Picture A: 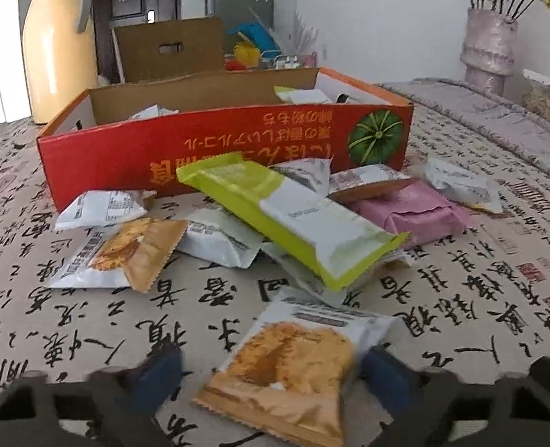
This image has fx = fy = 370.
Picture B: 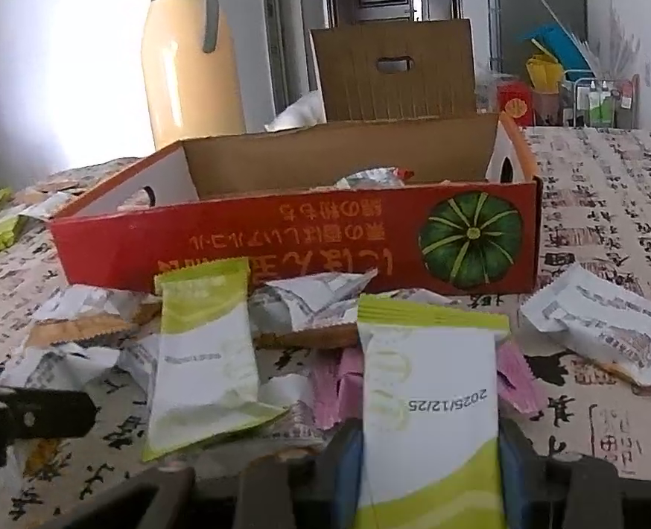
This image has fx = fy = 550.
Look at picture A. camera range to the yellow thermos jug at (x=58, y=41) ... 19.9 inches
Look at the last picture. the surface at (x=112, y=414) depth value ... 10.4 inches
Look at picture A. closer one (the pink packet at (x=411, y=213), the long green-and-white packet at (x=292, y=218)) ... the long green-and-white packet
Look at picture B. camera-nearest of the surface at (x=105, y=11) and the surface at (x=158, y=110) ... the surface at (x=158, y=110)
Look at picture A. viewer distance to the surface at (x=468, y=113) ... 23.6 inches
